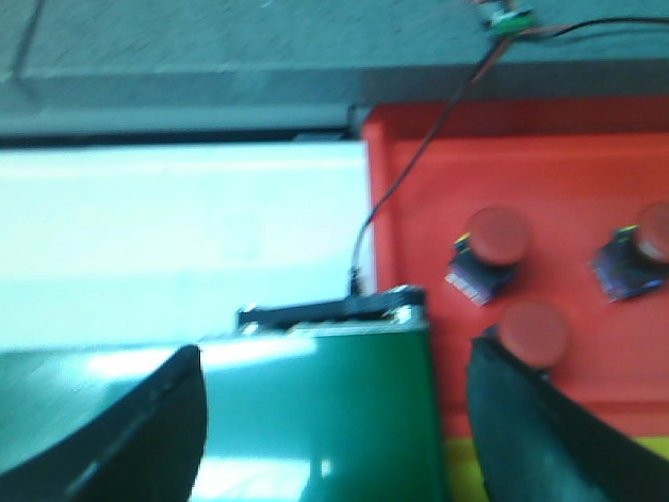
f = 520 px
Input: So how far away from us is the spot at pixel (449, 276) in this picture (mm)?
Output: Approximately 378 mm.
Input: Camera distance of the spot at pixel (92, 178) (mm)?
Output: Depth: 429 mm.
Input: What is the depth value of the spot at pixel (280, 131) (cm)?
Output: I'd say 44.5 cm.
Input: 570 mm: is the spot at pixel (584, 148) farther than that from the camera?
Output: No.
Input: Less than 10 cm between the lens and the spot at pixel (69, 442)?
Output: Yes.
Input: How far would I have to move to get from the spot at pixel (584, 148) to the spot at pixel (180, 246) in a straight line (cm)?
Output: Estimated: 32.8 cm.
